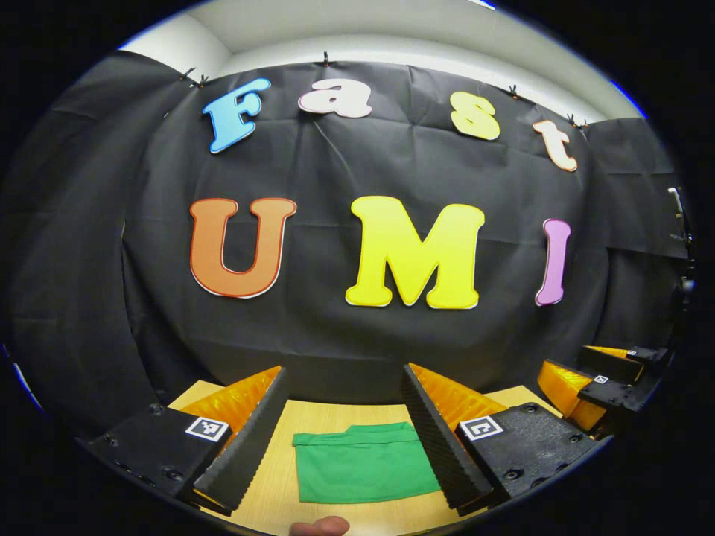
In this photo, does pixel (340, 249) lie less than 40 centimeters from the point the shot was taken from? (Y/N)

N

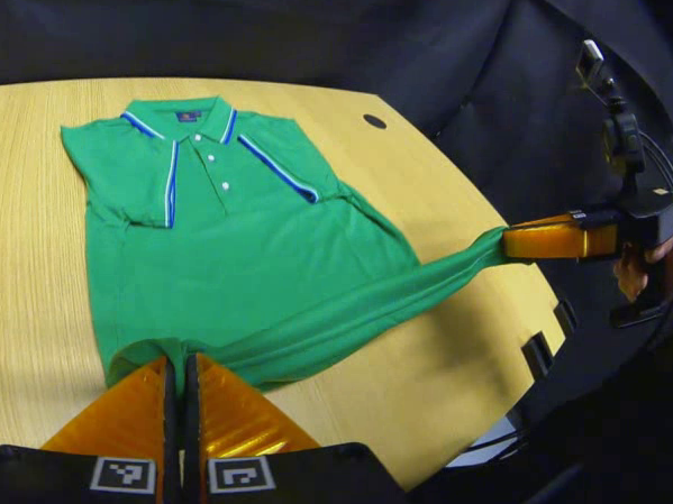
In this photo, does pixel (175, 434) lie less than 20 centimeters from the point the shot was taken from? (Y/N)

Y

